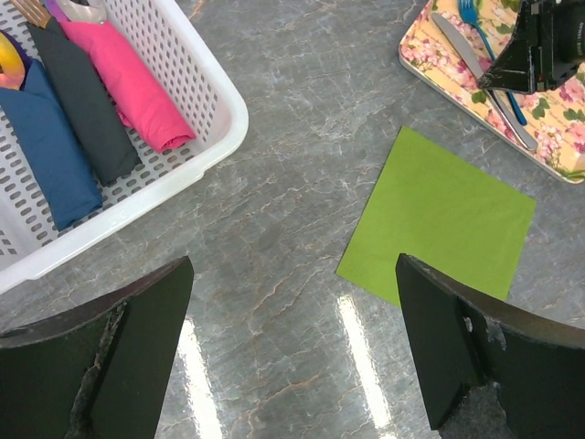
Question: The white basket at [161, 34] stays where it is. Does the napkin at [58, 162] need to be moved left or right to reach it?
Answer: right

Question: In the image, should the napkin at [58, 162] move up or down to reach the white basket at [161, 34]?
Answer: up

